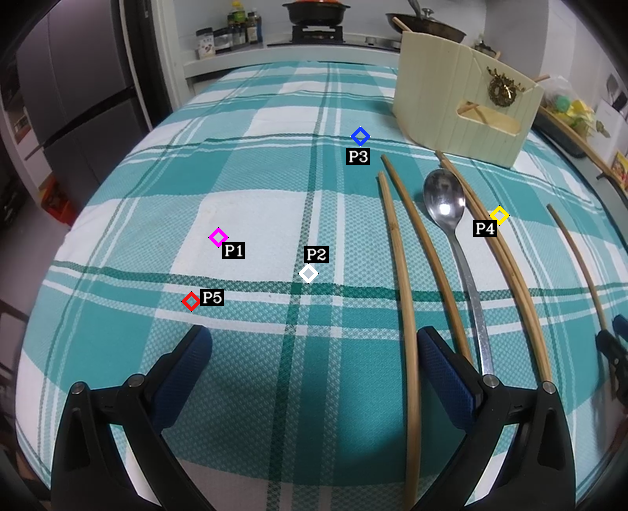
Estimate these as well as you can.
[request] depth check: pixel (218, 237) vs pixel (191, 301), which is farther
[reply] Pixel (218, 237)
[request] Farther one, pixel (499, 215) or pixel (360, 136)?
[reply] Pixel (360, 136)
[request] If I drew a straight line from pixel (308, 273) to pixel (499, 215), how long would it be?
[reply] 17.1 cm
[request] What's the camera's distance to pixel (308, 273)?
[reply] 12.9 cm
